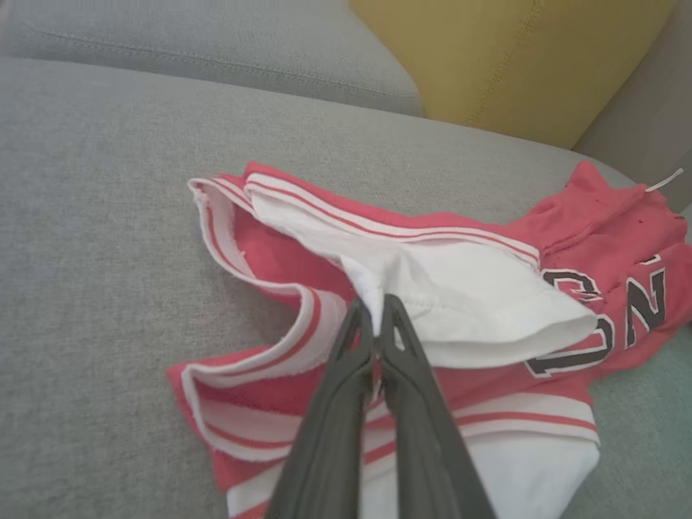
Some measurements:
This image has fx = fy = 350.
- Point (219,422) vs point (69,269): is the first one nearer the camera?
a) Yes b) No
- a) Yes
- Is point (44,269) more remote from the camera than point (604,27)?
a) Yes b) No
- b) No
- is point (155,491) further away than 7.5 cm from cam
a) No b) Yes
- b) Yes
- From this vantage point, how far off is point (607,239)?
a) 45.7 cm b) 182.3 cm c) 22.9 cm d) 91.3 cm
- c) 22.9 cm
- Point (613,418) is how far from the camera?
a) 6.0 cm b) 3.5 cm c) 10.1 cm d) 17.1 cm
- d) 17.1 cm
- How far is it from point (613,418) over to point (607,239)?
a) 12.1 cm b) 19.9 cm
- a) 12.1 cm
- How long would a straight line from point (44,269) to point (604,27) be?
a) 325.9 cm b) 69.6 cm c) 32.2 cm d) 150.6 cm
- b) 69.6 cm
